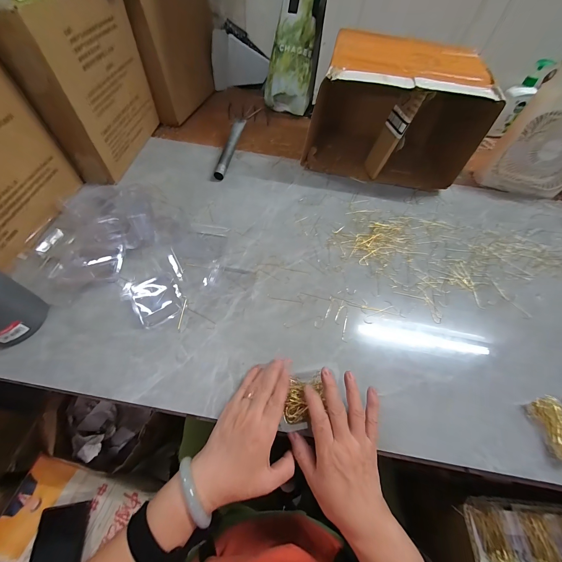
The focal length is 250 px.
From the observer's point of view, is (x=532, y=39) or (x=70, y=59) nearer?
(x=70, y=59)

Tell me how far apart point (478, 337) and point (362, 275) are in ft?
0.680

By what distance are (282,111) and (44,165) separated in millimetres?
646

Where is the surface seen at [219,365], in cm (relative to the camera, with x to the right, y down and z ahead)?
(-8.8, 12.2, 36.7)

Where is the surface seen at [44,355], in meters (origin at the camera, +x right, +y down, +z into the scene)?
(-0.342, 0.108, 0.368)

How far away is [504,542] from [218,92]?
1.281 m

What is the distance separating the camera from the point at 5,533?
1.473 ft

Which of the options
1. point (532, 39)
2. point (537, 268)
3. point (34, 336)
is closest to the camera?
point (34, 336)

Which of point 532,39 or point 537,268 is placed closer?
point 537,268

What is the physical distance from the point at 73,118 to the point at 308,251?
1.597 ft

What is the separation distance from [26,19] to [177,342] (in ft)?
1.616

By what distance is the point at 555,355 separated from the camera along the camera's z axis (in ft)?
1.338

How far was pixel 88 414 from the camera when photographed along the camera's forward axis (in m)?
0.592

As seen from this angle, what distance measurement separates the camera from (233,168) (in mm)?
616

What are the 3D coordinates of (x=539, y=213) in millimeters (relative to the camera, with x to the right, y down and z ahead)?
(628, -165, 619)

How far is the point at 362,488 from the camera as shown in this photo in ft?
0.900

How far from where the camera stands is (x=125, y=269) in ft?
1.420

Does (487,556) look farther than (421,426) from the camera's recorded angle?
Yes

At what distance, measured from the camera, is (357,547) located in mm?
258

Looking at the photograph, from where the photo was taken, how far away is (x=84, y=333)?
38.1 centimetres

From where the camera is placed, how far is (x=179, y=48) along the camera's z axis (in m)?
0.652

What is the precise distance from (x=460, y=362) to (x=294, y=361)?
0.258 metres

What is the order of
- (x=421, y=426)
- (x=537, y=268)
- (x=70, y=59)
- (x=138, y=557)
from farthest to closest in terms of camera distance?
(x=537, y=268), (x=70, y=59), (x=421, y=426), (x=138, y=557)
